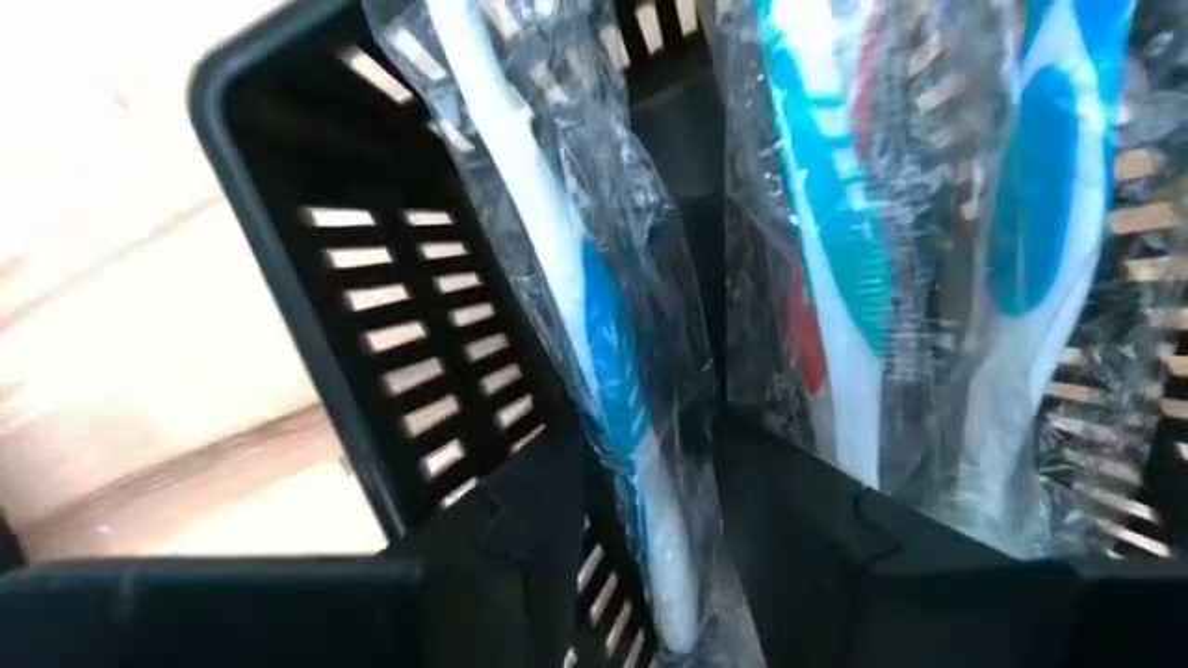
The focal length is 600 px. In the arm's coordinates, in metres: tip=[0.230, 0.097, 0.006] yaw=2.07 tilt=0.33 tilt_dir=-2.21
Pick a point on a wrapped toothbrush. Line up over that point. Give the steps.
Wrapped toothbrush: at (622, 388)
Spot straight below the gripper: (654, 445)
Error right in the image ≈ -0.004 m
Error up in the image ≈ 0.014 m
Image right, in the arm's axes = (cos(yaw), sin(yaw)) = (cos(2.07), sin(2.07)) = (-0.479, 0.878)
Image up, in the arm's axes = (-sin(yaw), cos(yaw)) = (-0.878, -0.479)
Move = error right × image right + error up × image up = -0.004 × (-0.479, 0.878) + 0.014 × (-0.878, -0.479) = (-0.010, -0.010) m
New position = tip + move = (0.230, 0.097) + (-0.010, -0.010) = (0.220, 0.087) m
Distance to move = √((-0.010)² + (-0.010)²) = 0.014 m
Lined up to begin with (within 0.02 m)? 0.014 < 0.02, so yes
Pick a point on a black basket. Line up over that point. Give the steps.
Black basket: at (353, 279)
Spot straight below the gripper: (654, 445)
Error right in the image ≈ -0.046 m
Error up in the image ≈ 0.030 m
Image right, in the arm's axes = (cos(yaw), sin(yaw)) = (cos(2.07), sin(2.07)) = (-0.479, 0.878)
Image up, in the arm's axes = (-sin(yaw), cos(yaw)) = (-0.878, -0.479)
Move = error right × image right + error up × image up = -0.046 × (-0.479, 0.878) + 0.030 × (-0.878, -0.479) = (-0.004, -0.055) m
New position = tip + move = (0.230, 0.097) + (-0.004, -0.055) = (0.226, 0.042) m
Distance to move = √((-0.004)² + (-0.055)²) = 0.055 m
Lined up to begin with (within 0.02 m)? 0.055 ≥ 0.02, so no
